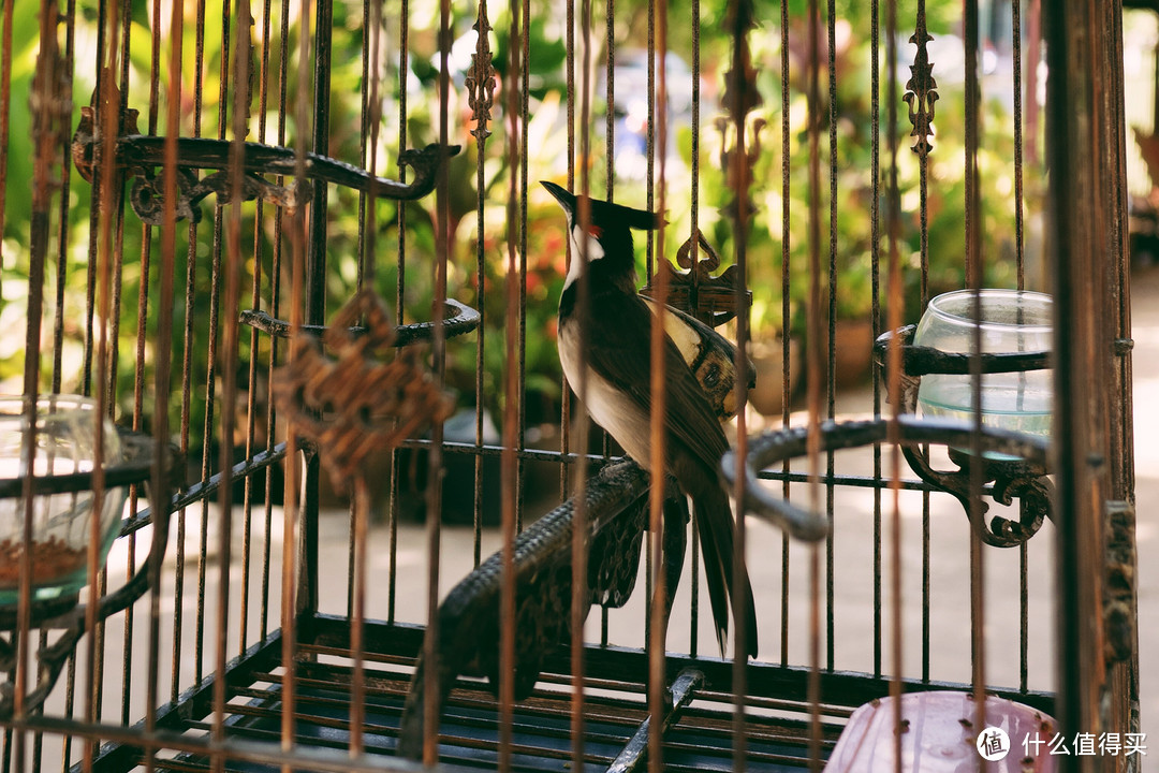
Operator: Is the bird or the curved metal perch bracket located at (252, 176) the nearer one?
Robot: the curved metal perch bracket
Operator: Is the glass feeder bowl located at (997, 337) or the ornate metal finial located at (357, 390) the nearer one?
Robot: the ornate metal finial
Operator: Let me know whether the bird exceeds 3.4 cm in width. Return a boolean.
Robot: true
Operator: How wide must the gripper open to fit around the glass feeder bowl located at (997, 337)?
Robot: ~6.7 cm
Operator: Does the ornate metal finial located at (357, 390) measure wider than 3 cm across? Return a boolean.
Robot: true
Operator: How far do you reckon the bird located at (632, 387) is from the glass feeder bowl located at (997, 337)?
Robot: ~14.7 cm
